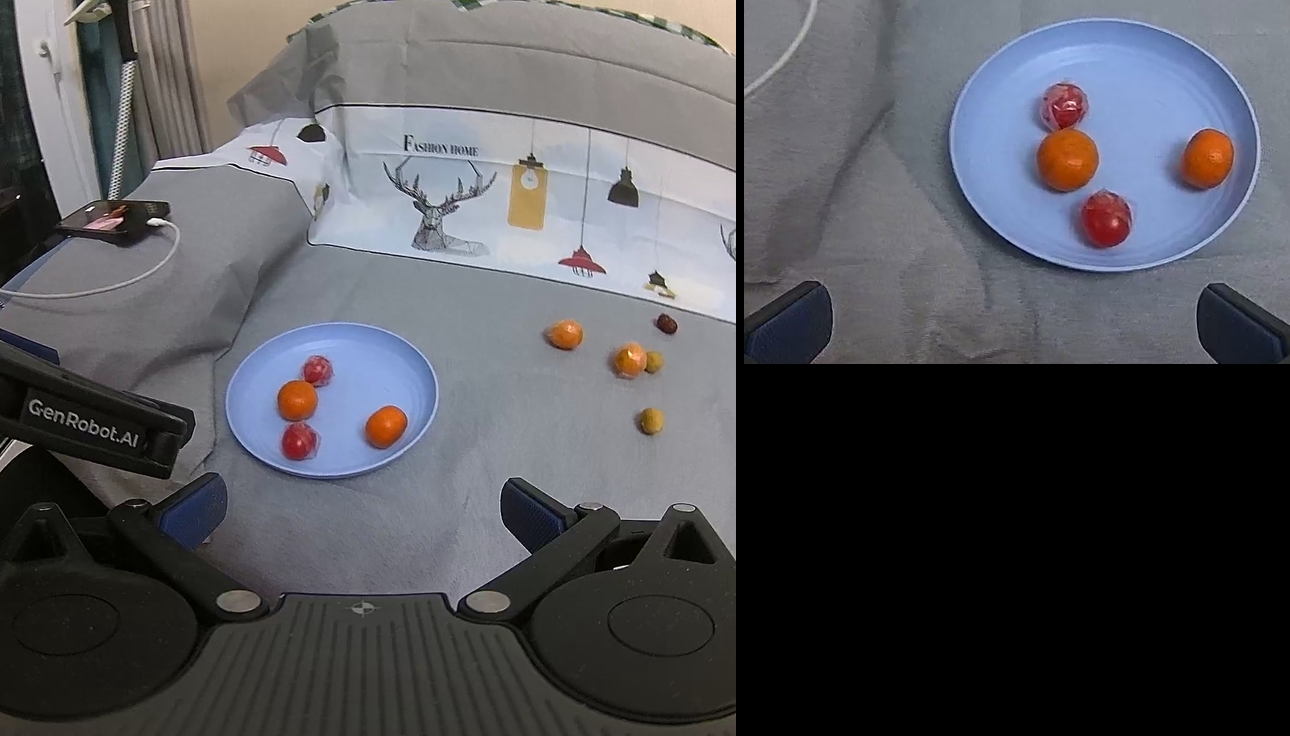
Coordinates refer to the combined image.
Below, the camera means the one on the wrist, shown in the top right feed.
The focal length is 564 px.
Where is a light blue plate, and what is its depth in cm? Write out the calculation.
Pixel: (1195, 69)
Edges: (948, 145), (1259, 145)
Span in the image = 1259 − 948 = 311 px
Physical span ≈ 19.8 cm
Depth = focal length × physical span ÷ span in the image = 564 × 19.8 ÷ 311 = 35.9 cm
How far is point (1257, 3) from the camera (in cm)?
44.2
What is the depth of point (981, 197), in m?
0.341
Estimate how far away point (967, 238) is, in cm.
33.6
